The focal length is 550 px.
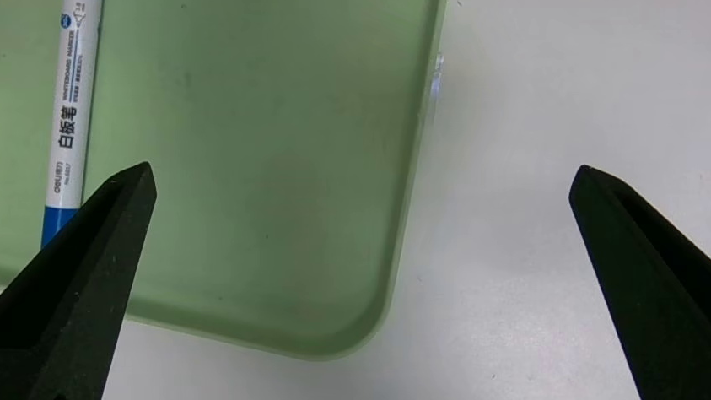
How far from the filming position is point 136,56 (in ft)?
0.83

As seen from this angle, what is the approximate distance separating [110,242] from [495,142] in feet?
0.60

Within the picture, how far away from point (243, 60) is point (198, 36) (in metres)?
0.02

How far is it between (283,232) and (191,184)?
0.05 meters

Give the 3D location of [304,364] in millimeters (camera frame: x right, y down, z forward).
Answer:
(-25, 77, 256)

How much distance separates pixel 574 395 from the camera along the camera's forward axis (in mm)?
247

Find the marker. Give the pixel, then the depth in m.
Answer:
(72, 103), 0.240 m

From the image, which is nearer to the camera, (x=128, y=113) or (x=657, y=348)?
(x=657, y=348)

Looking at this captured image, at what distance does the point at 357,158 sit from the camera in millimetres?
247

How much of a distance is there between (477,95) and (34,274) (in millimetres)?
199

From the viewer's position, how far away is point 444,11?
9.47 inches

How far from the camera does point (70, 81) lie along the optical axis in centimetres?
23.8

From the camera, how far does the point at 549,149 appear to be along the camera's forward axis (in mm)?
243

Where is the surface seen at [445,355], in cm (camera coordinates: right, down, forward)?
(4.0, 7.0, 25.1)

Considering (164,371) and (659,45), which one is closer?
(659,45)

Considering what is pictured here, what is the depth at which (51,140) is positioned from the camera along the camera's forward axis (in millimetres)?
241

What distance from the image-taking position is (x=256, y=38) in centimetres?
24.8

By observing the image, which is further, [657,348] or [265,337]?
[265,337]
